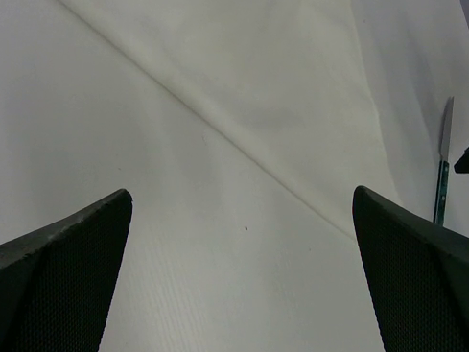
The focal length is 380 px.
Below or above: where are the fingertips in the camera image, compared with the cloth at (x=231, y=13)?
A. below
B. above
A. below
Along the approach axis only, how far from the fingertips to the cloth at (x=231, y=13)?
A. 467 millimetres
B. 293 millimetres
B. 293 millimetres
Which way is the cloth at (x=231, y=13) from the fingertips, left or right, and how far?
9 millimetres to the left
